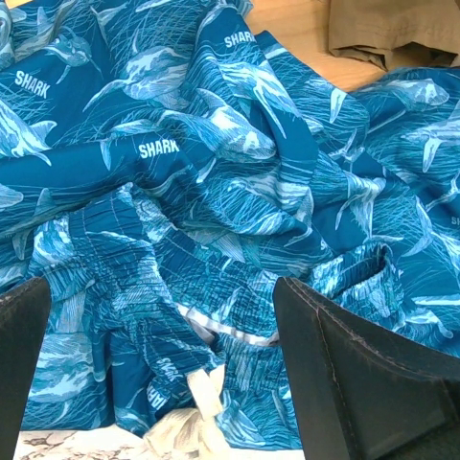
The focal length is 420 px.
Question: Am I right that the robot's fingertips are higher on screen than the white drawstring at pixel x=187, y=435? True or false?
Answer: true

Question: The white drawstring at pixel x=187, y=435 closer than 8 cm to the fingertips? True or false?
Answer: false

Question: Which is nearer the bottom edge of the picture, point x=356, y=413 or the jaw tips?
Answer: point x=356, y=413

